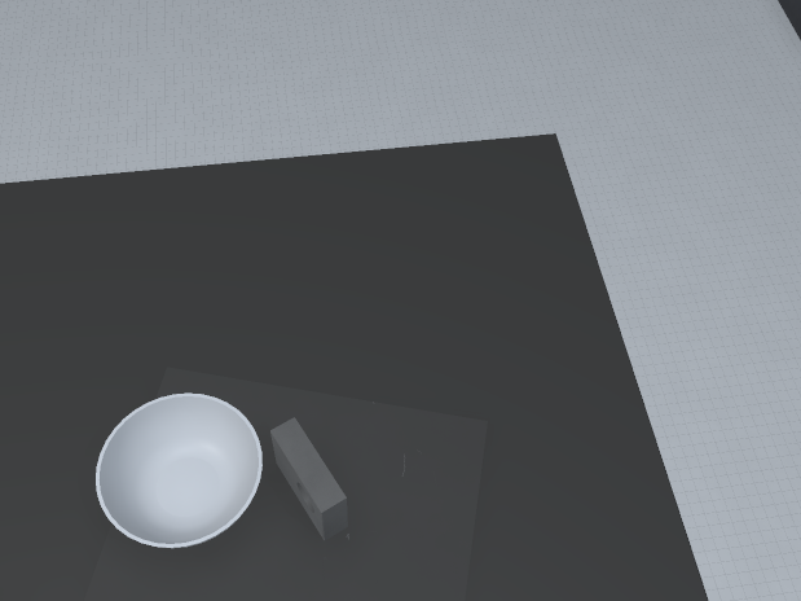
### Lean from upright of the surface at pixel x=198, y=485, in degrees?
90

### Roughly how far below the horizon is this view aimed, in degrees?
57

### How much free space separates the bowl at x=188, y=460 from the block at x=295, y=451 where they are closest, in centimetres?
1

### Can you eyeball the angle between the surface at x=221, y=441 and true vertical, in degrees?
45

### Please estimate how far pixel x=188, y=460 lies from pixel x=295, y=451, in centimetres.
12

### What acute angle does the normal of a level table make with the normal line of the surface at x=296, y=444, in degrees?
0

